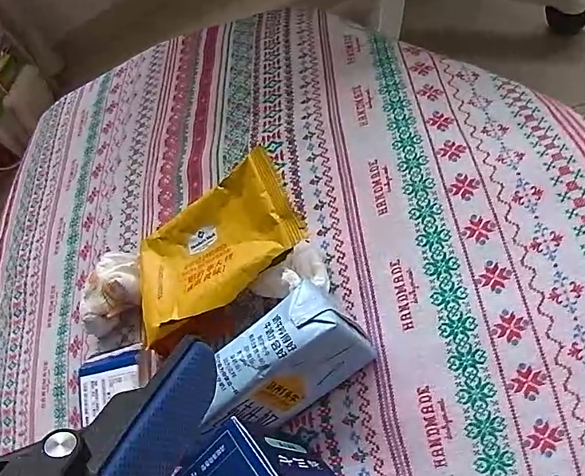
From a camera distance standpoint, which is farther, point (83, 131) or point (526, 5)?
point (526, 5)

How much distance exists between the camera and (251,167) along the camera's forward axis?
0.273 m

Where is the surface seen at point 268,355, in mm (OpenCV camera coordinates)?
(-12, 52, 214)

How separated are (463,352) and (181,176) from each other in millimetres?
254

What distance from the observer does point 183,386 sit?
0.355 feet

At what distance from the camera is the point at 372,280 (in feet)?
0.883

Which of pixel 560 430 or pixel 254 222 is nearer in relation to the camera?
pixel 560 430

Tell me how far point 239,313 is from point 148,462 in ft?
0.688

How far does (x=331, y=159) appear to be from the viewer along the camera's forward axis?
1.058ft

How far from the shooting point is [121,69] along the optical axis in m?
0.533

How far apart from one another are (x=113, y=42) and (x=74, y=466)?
139.8 cm

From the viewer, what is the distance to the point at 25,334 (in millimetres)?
416

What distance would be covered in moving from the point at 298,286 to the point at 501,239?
0.359 feet

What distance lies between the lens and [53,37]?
4.165 ft

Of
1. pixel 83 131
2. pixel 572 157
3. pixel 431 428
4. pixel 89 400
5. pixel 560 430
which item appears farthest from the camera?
pixel 83 131

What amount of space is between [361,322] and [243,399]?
0.080m

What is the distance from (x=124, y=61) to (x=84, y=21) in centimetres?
24.5

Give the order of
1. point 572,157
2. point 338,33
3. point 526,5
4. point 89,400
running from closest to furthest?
point 572,157 → point 89,400 → point 338,33 → point 526,5

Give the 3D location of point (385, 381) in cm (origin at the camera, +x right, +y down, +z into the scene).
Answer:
(4.5, 7.3, 23.9)

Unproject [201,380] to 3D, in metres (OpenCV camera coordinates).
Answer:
(-0.023, 0.034, 0.117)

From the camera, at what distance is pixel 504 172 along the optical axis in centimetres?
25.8

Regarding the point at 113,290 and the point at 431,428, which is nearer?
the point at 431,428

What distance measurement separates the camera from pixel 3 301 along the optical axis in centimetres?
45.8
